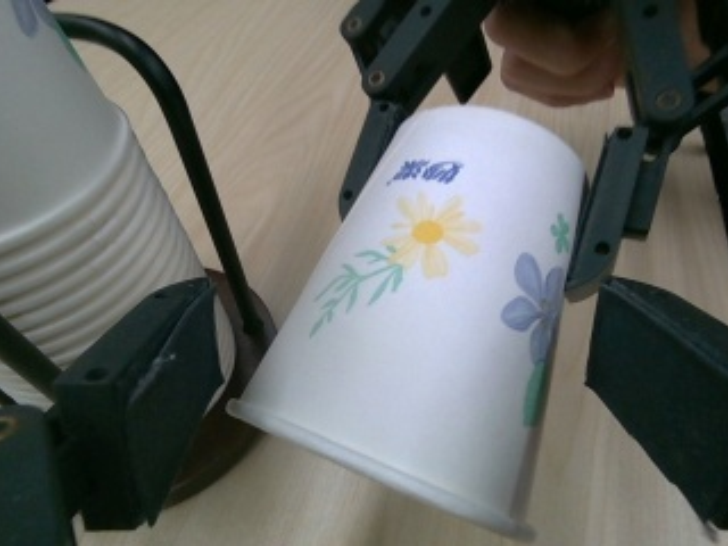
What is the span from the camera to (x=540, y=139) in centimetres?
9.9

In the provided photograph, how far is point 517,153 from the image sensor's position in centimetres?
9.7

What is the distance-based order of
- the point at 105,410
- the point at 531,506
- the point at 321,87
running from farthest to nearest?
1. the point at 321,87
2. the point at 531,506
3. the point at 105,410

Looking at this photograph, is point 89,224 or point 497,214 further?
point 89,224

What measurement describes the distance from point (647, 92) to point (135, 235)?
0.406ft

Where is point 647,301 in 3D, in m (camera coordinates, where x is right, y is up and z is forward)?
(0.046, -0.005, 0.080)

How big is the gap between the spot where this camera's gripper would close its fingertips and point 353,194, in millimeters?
34

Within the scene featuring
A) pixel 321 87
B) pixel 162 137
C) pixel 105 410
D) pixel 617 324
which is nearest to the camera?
pixel 105 410

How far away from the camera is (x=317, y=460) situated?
178 millimetres

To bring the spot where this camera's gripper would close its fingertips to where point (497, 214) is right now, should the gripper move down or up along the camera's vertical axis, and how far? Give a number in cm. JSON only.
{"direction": "up", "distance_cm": 1.8}

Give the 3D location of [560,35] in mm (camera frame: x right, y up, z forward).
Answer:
(61, 74, 154)

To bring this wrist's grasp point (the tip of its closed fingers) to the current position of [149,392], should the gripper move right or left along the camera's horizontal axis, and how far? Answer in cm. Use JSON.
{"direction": "left", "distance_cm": 3.9}

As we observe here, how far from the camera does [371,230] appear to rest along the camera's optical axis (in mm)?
93

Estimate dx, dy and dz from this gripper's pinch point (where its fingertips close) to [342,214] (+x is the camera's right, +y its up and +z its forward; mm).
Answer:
(-13, 23, 19)

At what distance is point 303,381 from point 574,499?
0.434 feet

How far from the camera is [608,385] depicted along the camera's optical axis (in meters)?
0.089

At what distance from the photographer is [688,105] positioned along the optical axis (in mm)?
99

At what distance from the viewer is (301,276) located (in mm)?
238

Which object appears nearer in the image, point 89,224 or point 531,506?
point 89,224

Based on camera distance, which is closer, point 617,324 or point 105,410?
point 105,410

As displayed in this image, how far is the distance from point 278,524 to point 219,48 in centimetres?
37.5

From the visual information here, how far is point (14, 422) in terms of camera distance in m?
0.062

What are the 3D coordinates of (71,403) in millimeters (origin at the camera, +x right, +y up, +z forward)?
(-39, -17, 64)

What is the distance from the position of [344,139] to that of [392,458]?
0.876ft

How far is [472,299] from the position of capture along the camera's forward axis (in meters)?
0.082

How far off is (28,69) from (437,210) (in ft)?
0.282
